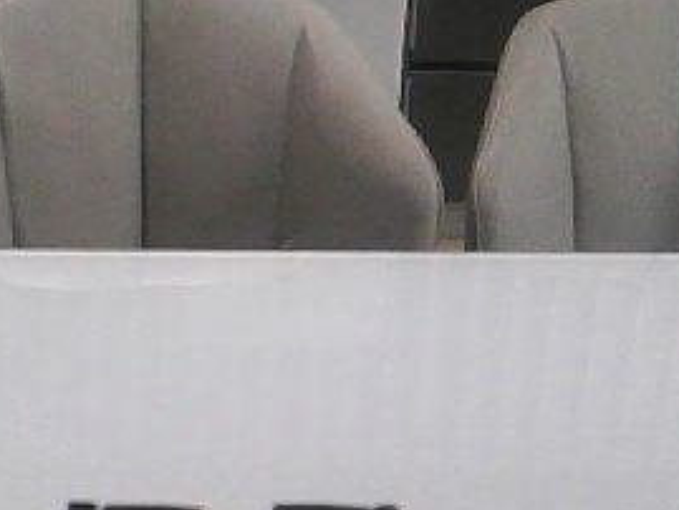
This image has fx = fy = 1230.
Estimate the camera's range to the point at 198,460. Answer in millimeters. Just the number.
572

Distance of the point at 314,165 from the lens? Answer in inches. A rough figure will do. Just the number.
44

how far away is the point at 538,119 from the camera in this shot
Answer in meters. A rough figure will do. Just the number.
1.17

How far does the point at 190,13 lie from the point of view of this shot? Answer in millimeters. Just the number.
1154

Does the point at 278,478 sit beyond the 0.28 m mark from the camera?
Yes.

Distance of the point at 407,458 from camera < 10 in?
No.

